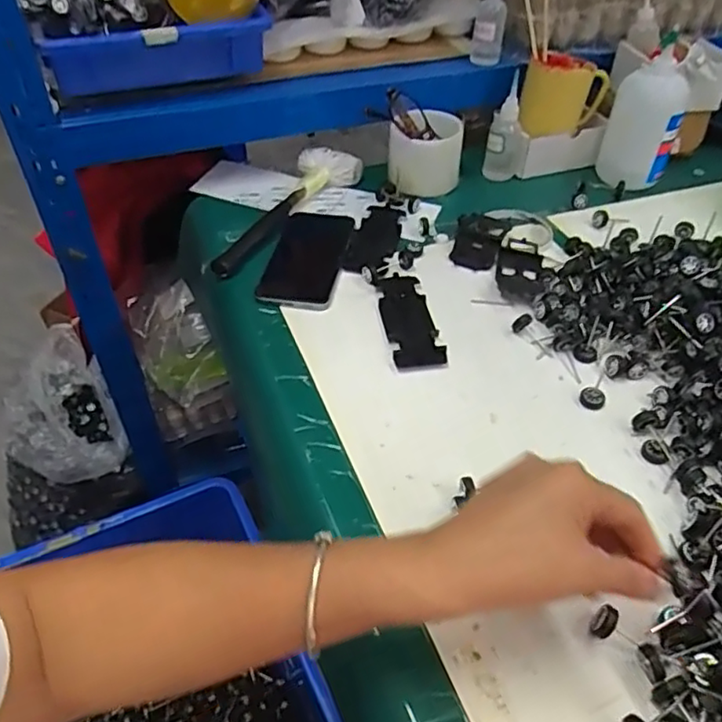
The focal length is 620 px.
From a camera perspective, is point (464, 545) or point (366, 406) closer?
point (464, 545)

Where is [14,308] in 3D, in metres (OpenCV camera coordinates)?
(-1.002, -0.153, 1.790)

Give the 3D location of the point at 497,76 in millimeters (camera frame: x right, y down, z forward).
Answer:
(177, -369, 804)

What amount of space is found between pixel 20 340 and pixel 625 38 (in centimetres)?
164.2

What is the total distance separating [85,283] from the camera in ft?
2.545

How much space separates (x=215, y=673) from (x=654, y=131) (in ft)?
2.414

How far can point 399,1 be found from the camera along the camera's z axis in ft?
2.589

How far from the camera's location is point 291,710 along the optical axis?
3.298ft

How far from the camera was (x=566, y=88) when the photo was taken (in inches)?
29.87

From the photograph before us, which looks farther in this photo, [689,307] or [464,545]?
[689,307]

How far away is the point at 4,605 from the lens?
28.9cm

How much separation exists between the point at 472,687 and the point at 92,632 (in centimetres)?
21.1

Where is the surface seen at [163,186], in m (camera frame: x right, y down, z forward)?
(-0.288, -0.255, 0.903)

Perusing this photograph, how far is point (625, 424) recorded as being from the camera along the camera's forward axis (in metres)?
0.506

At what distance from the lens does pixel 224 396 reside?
1007 millimetres

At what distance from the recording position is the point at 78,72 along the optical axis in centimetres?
64.7

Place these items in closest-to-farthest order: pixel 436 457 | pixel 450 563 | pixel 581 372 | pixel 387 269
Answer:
pixel 450 563 → pixel 436 457 → pixel 581 372 → pixel 387 269

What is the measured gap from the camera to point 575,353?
1.839 ft

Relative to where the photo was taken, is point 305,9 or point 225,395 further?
point 225,395

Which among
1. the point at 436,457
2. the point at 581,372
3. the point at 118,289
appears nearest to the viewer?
the point at 436,457

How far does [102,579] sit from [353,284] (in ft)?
1.278

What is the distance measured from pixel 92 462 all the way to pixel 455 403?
0.820 m

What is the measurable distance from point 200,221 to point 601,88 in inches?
21.21
